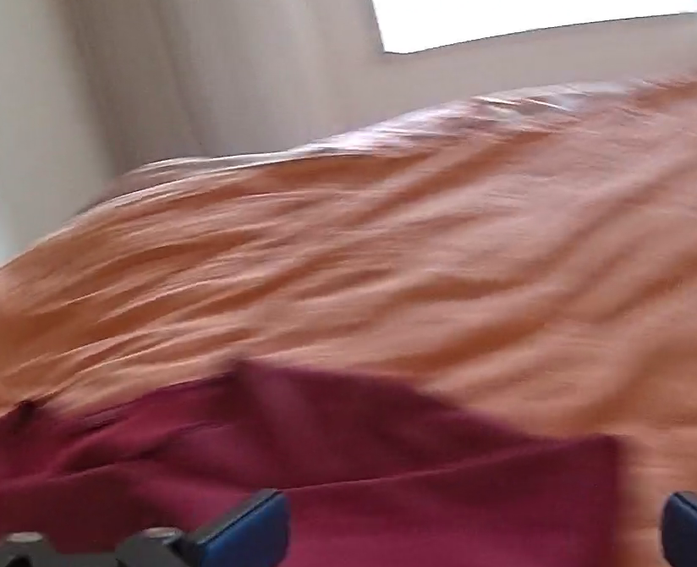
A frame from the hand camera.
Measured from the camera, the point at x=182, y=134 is 8.8 ft away.
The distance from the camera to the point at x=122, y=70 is 8.5 ft.
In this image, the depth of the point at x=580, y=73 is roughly 7.6 ft.
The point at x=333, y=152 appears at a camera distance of 2.1 ft.
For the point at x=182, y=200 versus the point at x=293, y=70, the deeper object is the point at x=293, y=70.
